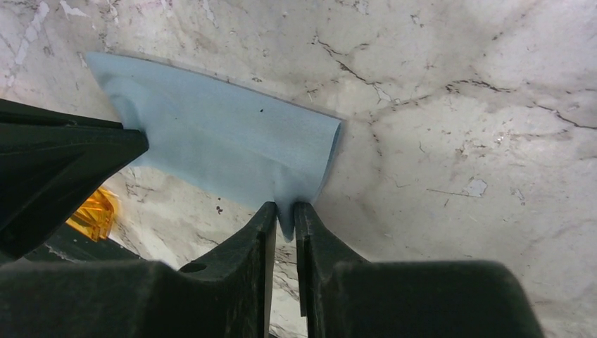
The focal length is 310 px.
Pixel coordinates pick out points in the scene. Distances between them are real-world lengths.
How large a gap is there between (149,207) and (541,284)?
22.0 cm

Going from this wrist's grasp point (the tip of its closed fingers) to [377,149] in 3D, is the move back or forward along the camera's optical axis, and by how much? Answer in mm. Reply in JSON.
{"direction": "back", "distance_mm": 26}

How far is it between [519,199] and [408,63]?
2.51 inches

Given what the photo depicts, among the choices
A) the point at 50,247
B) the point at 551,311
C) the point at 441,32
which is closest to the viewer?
the point at 441,32

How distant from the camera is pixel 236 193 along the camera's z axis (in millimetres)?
166

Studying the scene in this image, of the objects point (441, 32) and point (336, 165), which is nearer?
point (441, 32)

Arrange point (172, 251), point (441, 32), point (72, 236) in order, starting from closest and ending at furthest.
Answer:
point (441, 32) < point (172, 251) < point (72, 236)

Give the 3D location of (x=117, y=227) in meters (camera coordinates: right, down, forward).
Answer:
(-0.146, 0.045, 0.240)

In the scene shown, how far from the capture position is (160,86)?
0.498 feet

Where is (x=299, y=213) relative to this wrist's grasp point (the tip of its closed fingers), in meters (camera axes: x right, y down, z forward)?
(0.006, 0.000, -0.019)

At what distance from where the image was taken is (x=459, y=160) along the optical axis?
0.11 metres

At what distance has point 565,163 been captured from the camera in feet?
0.32

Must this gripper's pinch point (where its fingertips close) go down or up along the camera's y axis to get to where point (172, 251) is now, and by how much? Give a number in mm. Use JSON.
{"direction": "down", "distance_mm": 41}

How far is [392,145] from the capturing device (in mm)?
120

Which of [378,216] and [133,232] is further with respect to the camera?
[133,232]

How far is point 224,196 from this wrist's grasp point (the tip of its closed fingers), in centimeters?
4.3

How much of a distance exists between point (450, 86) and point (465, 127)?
0.051 feet

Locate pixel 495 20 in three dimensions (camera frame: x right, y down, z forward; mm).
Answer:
(58, -45, 90)

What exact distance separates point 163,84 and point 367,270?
149 mm

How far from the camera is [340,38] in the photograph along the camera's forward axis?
0.11 meters

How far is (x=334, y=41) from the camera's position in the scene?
11.1 cm

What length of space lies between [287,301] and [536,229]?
0.14m

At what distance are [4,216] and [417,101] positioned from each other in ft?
0.55

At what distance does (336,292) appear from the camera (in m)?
0.04

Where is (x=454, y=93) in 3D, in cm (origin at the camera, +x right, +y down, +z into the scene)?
(5.2, -2.6, 10.3)

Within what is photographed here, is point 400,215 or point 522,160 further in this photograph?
point 400,215

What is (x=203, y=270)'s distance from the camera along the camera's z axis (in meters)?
0.07
